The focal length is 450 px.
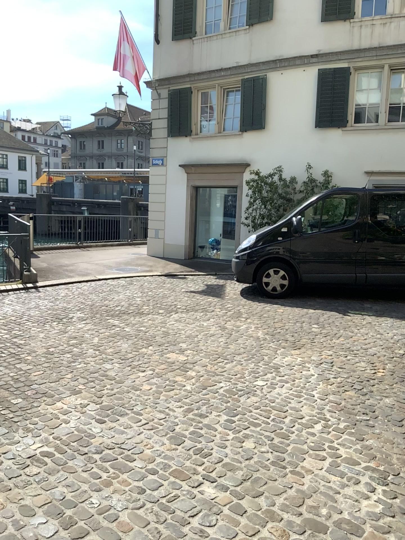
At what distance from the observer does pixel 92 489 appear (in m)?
2.38

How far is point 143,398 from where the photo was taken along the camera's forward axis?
3.53 meters

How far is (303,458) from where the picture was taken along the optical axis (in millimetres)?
2725

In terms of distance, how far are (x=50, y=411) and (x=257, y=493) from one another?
5.46ft

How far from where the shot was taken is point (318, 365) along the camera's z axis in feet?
14.3

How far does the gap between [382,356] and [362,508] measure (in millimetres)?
2659

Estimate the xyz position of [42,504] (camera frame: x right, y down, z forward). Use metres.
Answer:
(-0.81, 1.18, 2.26)

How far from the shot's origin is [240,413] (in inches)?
130

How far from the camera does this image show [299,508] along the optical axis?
226 centimetres

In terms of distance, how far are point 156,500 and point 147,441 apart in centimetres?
60

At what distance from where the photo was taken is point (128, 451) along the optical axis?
9.04 feet

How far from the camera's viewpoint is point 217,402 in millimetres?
3475

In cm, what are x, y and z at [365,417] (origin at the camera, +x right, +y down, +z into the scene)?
(118, 109, 331)

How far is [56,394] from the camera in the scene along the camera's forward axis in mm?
3547

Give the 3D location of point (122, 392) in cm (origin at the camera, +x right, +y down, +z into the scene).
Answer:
(-65, 99, 363)
